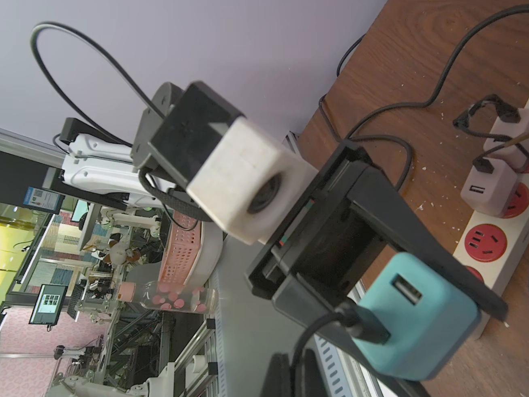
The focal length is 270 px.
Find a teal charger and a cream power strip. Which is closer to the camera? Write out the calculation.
Teal charger: pixel (430, 317), depth: about 10.1 cm
Cream power strip: pixel (495, 238), depth: about 25.8 cm
Comparison: 10.1 < 25.8
Answer: teal charger
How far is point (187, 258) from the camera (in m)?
0.816
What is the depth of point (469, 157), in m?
0.326
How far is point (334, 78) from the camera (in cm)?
62.5
